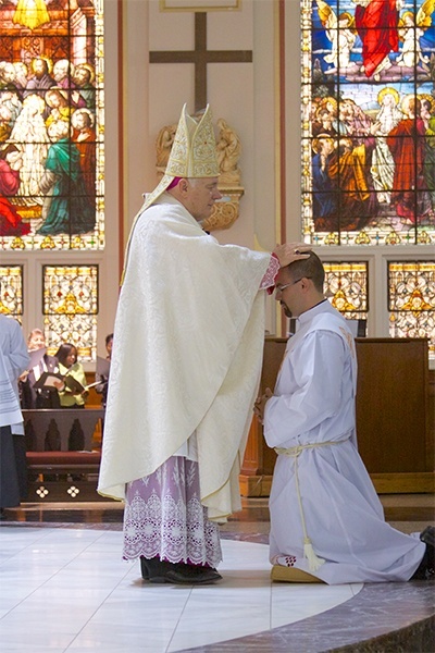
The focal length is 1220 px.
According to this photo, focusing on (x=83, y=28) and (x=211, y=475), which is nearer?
(x=211, y=475)

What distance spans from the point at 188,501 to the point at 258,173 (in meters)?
9.13

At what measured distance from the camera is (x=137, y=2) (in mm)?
13977

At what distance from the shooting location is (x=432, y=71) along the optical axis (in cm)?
1422

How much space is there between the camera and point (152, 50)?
1362 cm

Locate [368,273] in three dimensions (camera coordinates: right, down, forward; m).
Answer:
(1.74, -0.61, 14.10)

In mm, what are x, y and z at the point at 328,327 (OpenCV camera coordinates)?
(471, 2, 5141)

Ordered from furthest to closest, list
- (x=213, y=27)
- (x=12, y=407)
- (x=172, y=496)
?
1. (x=213, y=27)
2. (x=12, y=407)
3. (x=172, y=496)

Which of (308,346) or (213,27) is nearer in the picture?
(308,346)

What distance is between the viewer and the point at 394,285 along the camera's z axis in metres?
14.1

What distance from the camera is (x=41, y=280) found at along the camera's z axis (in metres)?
14.2

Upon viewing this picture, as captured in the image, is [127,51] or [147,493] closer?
[147,493]

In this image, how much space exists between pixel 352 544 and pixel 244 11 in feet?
31.8

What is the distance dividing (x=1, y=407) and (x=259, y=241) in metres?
5.64

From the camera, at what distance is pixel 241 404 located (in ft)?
16.8

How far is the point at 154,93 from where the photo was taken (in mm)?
13570

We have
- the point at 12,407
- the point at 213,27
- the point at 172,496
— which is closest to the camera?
the point at 172,496

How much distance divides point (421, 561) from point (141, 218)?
1.86 metres

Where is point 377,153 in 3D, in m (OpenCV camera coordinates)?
(1.88, -2.02, 14.28)

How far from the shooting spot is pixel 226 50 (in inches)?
535

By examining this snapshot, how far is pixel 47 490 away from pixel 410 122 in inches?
260

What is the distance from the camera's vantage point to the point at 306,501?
16.4 ft

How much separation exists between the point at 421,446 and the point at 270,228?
4.33 metres
